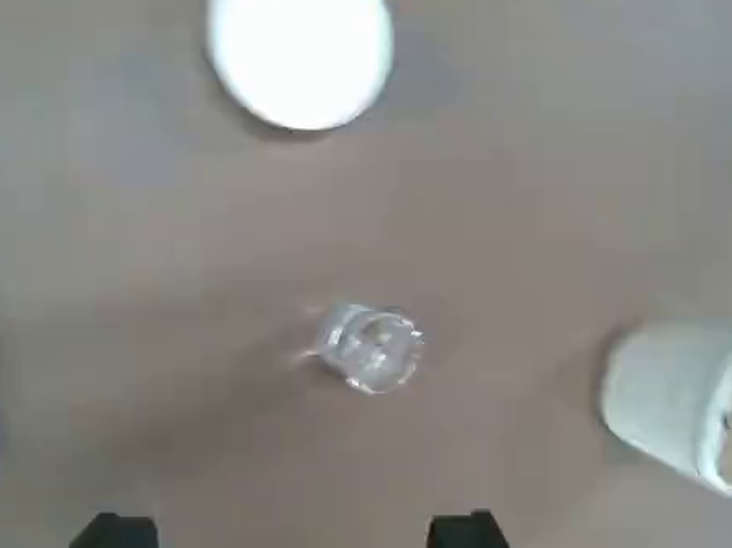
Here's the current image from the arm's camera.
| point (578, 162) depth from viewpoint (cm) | 59 |
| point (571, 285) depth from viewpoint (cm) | 60 |
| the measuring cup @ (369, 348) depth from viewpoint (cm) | 52 |
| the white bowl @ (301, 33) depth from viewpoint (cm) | 45 |
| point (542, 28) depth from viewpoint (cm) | 56 |
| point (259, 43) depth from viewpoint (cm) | 44 |
